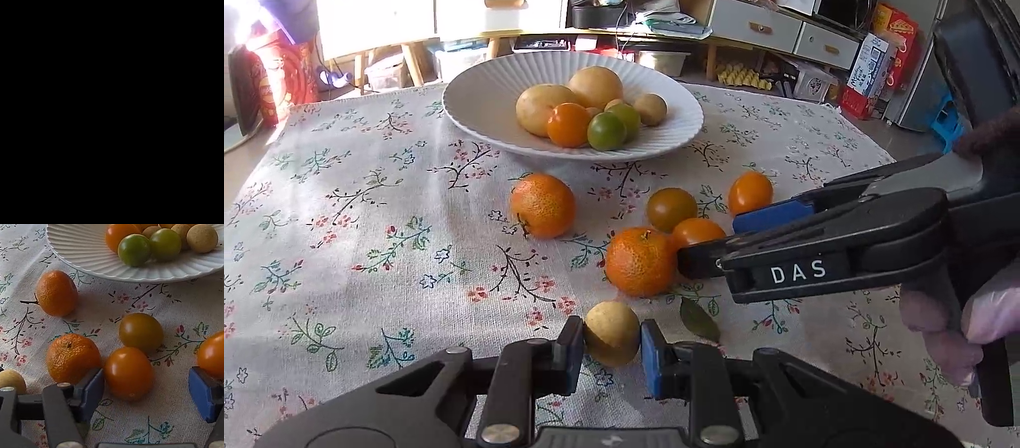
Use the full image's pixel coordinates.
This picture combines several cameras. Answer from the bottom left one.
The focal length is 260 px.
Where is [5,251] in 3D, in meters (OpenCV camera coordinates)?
(-0.132, -0.098, 0.283)

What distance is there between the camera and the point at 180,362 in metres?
0.171

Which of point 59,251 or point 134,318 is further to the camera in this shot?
point 59,251

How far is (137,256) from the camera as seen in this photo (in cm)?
19.4

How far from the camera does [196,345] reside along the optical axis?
177 millimetres

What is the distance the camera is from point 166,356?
0.579 ft

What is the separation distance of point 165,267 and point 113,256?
5.4 centimetres

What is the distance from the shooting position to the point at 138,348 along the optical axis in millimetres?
171

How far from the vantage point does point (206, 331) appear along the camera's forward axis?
0.180m

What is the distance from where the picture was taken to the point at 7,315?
223mm

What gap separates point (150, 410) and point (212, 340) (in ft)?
0.192

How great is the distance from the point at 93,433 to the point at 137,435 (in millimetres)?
28

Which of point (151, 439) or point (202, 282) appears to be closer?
point (151, 439)

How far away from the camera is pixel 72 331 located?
0.678 ft

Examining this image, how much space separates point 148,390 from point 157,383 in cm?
1.3

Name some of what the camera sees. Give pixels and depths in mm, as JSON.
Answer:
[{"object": "stem", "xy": [29, 302], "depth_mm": 226}, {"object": "smooth round orange tomato-like fruit", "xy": [128, 372], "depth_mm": 153}, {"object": "rough-skinned mandarin", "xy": [73, 362], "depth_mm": 160}, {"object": "brownish-green round fruit", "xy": [141, 333], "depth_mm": 171}]

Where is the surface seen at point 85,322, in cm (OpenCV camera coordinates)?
(-2.2, -1.1, 21.1)

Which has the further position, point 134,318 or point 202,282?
point 202,282
